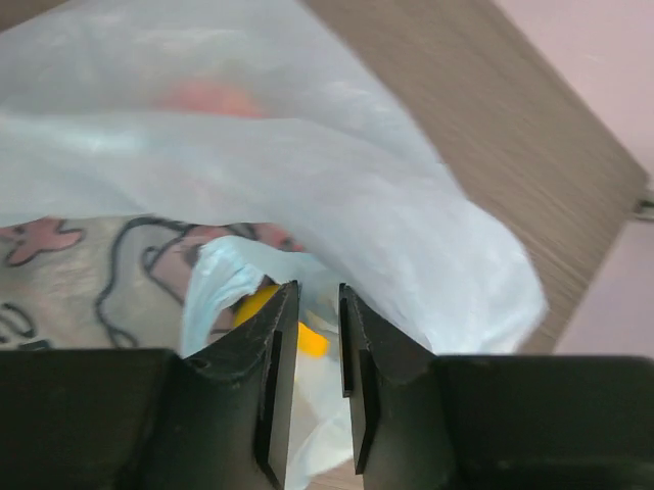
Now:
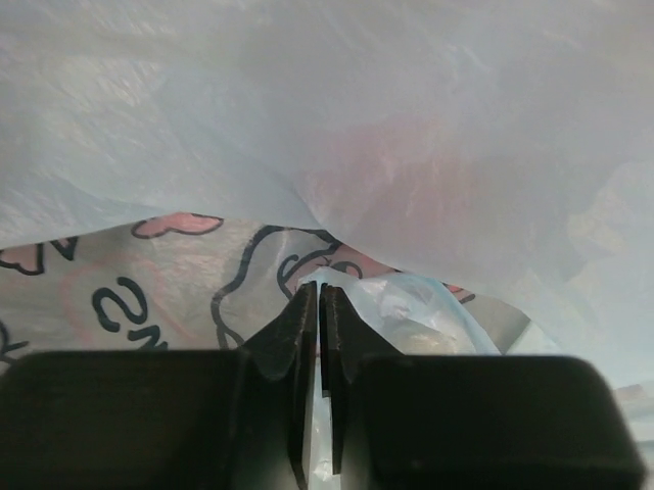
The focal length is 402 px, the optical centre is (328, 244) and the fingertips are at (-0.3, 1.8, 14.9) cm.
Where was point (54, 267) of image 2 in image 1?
out of view
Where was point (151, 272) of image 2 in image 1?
[33, 293]
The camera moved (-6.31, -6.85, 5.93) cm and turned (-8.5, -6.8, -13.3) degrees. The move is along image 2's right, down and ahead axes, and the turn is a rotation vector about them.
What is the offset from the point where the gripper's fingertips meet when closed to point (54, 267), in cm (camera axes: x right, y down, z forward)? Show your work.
Same point in image 1: out of view, so can't triangulate
Depth ≈ 21.6 cm
Right of the camera ≈ -14.9 cm
Down from the camera ≈ 1.3 cm
From the fingertips = (right, down, depth) - fingertips = (-14.9, 1.3, 21.6) - (-0.3, 1.8, 14.9) = (-14.6, -0.5, 6.7) cm
Would the fingertips close on that exact spot? no
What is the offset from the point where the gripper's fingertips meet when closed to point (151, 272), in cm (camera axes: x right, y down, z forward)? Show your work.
Same point in image 1: (33, 293)
Lens distortion: small
Corrected for the turn = (33, 293) rotated by (8.5, 6.8, 13.3) degrees = (103, 173)
Parallax in y = 173 - 272 = -99 px
Pixels from centre = 173 - 244 = -71 px
Depth = (focal length * move down - pixels from centre * move ahead) / parallax = (402 * (-6.85) - (-71) * 5.93) / (-99) = (-2753.7 - (-421.03)) / (-99) = -2332.67 / (-99) = 23.6 cm
Right of the camera = (x - centre x) * depth / focal length = (151 - 328) * 23.6 / 402 = -10.4 cm
Down from the camera = (y - centre y) * depth / focal length = (272 - 244) * 23.6 / 402 = 1.6 cm
From the fingertips = (right, down, depth) - fingertips = (-10.4, 1.6, 23.6) - (-0.3, 1.8, 14.9) = (-10.1, -0.2, 8.7) cm
Would the fingertips close on that exact spot? no
